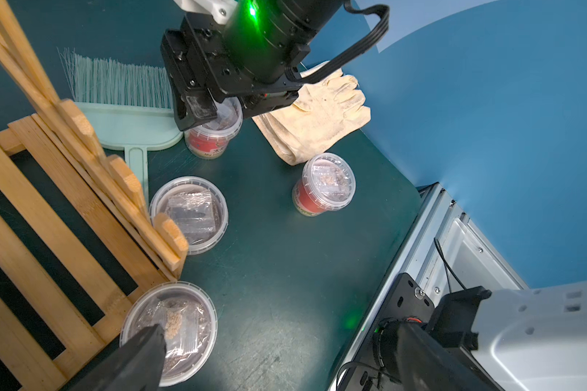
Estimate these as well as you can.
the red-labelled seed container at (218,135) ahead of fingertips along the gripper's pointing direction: 0.178 m.
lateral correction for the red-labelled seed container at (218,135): Left.
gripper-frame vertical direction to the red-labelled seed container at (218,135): Up.
